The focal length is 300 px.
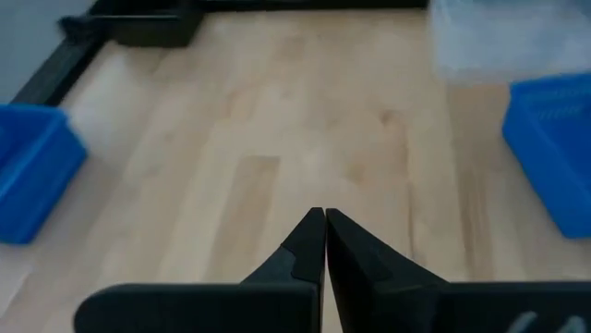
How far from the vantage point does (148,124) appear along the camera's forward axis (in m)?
0.39

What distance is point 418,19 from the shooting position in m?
0.43

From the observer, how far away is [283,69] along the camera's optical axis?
0.41m

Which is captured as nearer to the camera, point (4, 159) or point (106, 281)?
point (106, 281)

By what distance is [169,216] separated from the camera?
0.32 metres

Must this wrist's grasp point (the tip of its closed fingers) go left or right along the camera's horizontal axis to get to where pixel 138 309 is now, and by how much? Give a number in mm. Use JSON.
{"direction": "left", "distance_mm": 29}

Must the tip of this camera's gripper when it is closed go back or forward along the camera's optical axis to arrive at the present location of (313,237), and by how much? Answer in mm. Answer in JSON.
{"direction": "back", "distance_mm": 32}

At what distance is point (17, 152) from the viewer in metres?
0.37

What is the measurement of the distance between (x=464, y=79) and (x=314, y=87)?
18.4 centimetres

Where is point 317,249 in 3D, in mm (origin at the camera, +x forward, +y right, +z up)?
(71, 5, -19)

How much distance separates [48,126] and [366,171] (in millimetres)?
367

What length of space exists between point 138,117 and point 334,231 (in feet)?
1.30

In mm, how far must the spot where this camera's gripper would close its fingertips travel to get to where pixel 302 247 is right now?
39

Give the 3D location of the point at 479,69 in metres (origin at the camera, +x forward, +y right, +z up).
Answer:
(0.367, 0.225, 0.124)

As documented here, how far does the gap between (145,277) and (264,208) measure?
0.430ft

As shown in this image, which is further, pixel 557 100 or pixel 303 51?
pixel 303 51

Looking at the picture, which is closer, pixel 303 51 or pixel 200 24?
pixel 303 51

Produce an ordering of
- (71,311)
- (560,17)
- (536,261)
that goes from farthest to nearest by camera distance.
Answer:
(560,17), (71,311), (536,261)

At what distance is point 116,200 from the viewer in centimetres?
33.5

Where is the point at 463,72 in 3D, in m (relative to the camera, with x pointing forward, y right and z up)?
(0.366, 0.204, 0.120)

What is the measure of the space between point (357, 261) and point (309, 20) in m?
0.47

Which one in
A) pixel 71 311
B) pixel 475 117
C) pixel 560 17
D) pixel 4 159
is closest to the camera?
pixel 71 311

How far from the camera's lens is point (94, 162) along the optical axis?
368 millimetres

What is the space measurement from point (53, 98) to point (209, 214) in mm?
317

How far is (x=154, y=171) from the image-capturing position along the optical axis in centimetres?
34.9

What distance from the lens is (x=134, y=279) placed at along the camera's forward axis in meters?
0.28

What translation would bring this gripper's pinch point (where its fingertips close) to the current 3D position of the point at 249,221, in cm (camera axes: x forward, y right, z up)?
(19.3, -5.9, -3.3)
